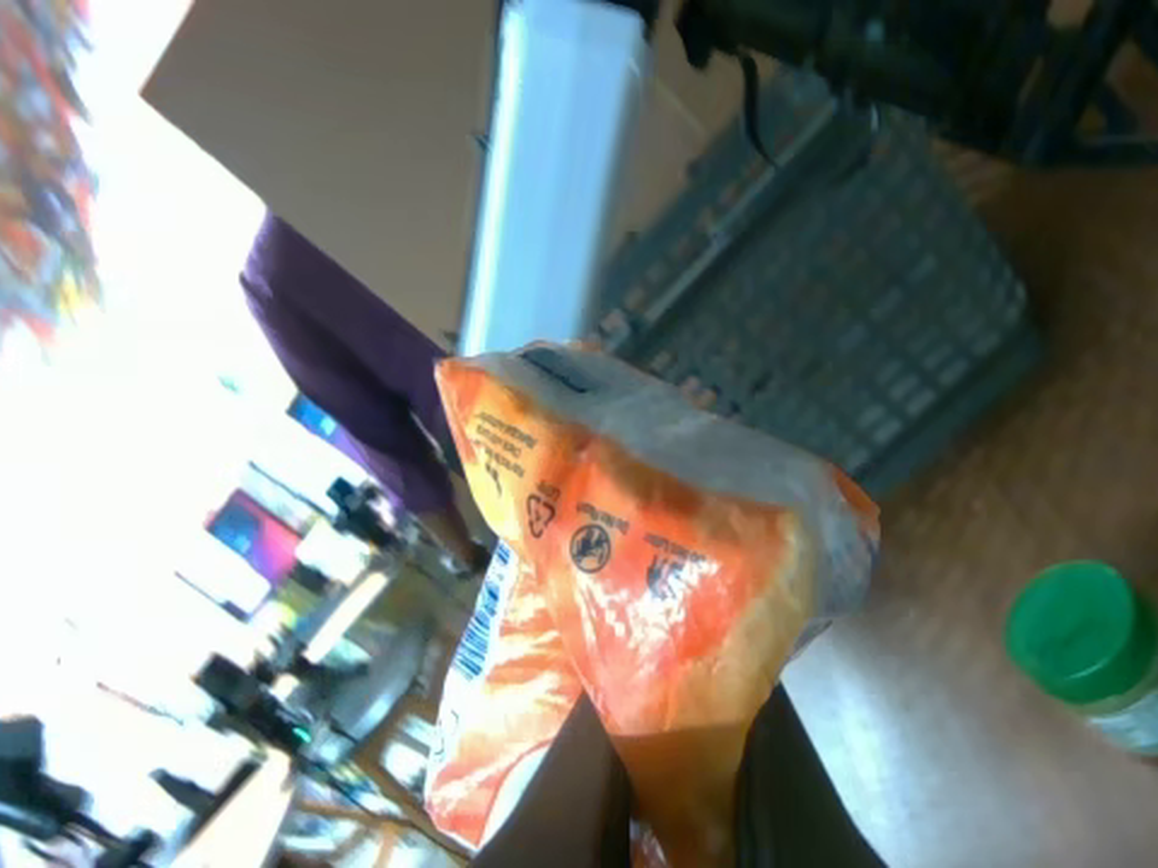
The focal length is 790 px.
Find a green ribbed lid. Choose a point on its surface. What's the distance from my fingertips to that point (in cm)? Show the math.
Where the fingertips would meet: at (669, 718), depth: about 9.5 cm
Green ribbed lid: at (1082, 625), depth: about 36.7 cm
Ahead = object depth - fingertip depth = 36.7 - 9.5 = 27.2 cm
Right of the fingertips: about 19.4 cm
Down from the fingertips: about 5.7 cm
Distance = sqrt(ahead^2 + right^2 + down^2) = sqrt(27.2^2 + 19.4^2 + 5.7^2) = 33.9 cm
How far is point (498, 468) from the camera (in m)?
0.088
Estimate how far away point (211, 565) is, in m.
3.296
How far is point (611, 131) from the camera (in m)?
0.319
